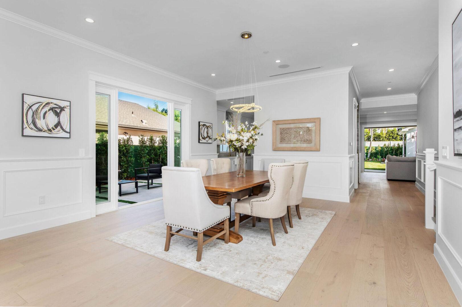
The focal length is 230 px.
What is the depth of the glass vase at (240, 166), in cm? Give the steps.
Endpoints: (240, 152), (240, 177)
Real span ≈ 37.1 cm
Apparent span = 177 − 152 = 25 px
Distance from the camera = focal length × real span / apparent span = 230 × 37.1 / 25 = 341.3 cm
